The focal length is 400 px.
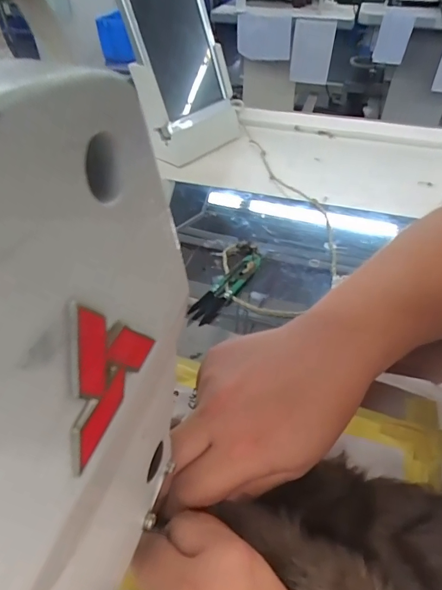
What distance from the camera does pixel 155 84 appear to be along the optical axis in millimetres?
562

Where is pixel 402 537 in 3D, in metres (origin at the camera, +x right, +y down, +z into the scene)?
(0.107, 0.142, 0.233)

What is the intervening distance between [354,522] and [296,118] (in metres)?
0.678

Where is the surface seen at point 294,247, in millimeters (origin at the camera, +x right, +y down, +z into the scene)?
(82, -54, 446)

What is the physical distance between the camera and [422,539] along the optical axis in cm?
23.1

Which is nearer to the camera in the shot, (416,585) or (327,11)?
(416,585)

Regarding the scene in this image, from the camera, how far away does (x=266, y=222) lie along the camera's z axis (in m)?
0.478

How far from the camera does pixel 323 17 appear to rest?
210.8 centimetres

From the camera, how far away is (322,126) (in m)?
0.716

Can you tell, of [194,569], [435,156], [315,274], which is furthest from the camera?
[435,156]

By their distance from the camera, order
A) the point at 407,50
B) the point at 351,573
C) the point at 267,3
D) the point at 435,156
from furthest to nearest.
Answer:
1. the point at 267,3
2. the point at 407,50
3. the point at 435,156
4. the point at 351,573

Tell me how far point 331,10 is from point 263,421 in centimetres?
264.0

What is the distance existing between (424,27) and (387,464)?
7.556ft

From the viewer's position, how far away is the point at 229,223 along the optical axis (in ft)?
1.585

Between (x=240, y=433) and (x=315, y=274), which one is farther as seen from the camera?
(x=315, y=274)

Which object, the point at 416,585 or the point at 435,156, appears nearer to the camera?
the point at 416,585

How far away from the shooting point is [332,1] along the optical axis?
2225 millimetres

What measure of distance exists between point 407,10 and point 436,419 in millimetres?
2412

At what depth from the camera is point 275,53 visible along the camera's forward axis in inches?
85.13

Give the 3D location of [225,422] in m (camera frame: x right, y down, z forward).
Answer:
(0.002, 0.067, 0.208)

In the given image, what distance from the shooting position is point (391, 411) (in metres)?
0.307

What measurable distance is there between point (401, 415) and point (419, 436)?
20mm

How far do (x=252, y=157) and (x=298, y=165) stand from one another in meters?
0.081
